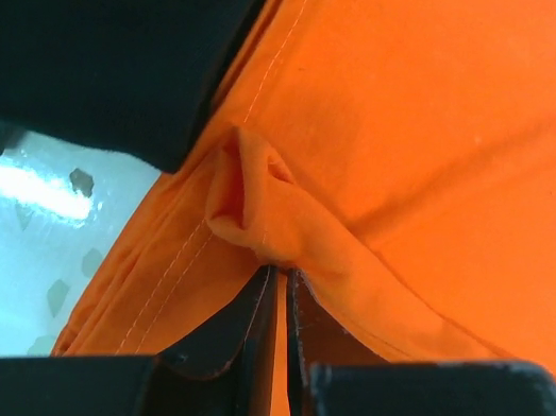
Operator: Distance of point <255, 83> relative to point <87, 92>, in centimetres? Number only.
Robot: 5.8
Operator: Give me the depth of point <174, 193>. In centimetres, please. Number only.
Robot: 15.0
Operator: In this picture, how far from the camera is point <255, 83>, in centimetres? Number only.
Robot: 14.4
